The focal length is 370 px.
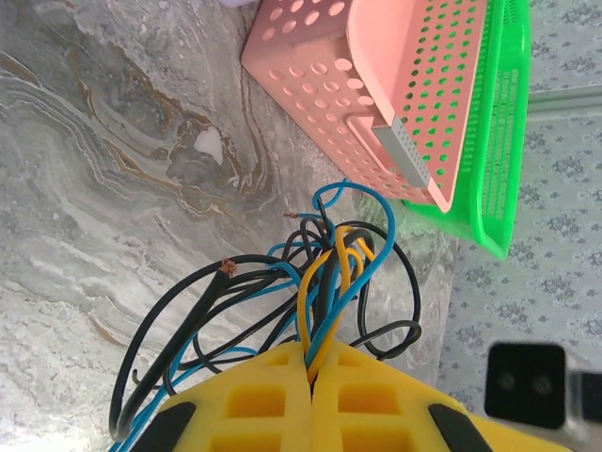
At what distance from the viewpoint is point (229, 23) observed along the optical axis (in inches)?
8.52

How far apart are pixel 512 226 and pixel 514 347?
0.376 meters

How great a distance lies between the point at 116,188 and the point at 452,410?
16.4cm

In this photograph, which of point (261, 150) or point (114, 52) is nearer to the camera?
point (114, 52)

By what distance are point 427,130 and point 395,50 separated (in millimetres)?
104

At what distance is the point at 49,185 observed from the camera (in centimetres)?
14.8

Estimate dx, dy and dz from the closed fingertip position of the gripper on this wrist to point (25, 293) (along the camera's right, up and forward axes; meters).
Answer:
(-0.112, 0.009, 0.052)

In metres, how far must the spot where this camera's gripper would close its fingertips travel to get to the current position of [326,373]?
0.020

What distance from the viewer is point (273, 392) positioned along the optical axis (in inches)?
2.78

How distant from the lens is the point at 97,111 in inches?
6.34

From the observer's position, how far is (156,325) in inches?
7.58

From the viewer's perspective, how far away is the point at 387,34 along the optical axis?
1.230 ft

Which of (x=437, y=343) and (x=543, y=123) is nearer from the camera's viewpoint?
(x=437, y=343)

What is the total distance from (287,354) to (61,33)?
0.157 metres

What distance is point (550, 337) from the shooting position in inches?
24.42

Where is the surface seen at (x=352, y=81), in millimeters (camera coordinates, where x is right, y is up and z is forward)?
(24, 75, 191)

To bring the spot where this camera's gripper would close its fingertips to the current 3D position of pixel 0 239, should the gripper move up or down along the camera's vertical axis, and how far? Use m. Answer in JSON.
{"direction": "up", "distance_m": 0.030}

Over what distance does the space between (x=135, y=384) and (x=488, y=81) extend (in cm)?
38.4

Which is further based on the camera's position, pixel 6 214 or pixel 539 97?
pixel 539 97

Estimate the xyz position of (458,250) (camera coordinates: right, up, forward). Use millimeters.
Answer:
(289, -46, 695)

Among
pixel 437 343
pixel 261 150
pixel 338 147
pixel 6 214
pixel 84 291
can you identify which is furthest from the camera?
pixel 437 343

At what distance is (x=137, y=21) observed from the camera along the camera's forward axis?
17.2cm

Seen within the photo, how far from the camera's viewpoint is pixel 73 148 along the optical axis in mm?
155

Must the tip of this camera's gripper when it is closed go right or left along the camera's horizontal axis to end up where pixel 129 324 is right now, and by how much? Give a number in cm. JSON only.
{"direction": "left", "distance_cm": 8.8}

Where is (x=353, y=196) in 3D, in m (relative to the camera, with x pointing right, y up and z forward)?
(0.045, 0.029, 0.352)

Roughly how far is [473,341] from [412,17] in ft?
1.821

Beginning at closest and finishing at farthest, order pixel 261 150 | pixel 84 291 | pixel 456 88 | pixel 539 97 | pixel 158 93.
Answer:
pixel 84 291 → pixel 158 93 → pixel 261 150 → pixel 456 88 → pixel 539 97
